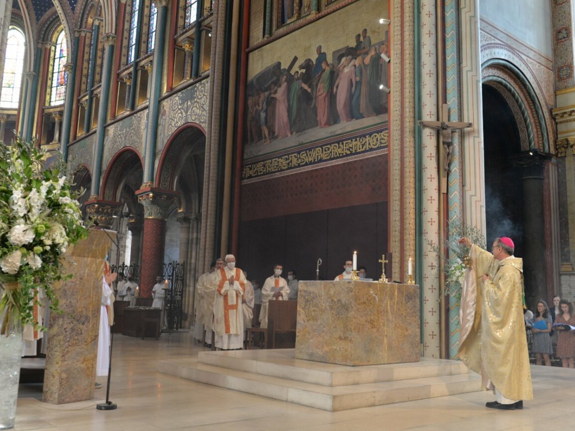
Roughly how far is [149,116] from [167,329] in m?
6.34

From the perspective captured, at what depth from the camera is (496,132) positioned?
14.4 metres

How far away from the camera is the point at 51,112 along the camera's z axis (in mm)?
24572

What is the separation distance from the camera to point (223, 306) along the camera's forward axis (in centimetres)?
1005

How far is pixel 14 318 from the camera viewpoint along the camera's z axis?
3.83 meters

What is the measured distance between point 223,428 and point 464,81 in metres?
7.49

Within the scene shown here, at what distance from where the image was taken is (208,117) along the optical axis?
13781 millimetres

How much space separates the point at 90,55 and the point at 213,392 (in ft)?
66.0

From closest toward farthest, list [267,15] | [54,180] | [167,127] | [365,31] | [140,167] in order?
[54,180]
[365,31]
[267,15]
[167,127]
[140,167]

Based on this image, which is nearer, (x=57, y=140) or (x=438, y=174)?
(x=438, y=174)

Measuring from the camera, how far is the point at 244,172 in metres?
13.6

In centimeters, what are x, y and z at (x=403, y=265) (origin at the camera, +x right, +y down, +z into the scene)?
(181, 77, 910)

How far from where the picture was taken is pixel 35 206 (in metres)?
3.64

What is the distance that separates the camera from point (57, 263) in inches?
153

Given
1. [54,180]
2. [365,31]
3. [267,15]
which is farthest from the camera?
[267,15]

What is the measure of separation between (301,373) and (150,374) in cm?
204

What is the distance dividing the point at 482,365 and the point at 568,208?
31.2ft

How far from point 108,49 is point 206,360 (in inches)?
638

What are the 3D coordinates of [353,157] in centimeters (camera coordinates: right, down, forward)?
(123, -108, 1083)

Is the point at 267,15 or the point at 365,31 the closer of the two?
the point at 365,31

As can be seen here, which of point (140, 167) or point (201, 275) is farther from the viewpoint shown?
point (140, 167)

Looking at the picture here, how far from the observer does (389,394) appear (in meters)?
5.36

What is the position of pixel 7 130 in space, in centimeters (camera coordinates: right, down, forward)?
(-1339, -408, 2776)
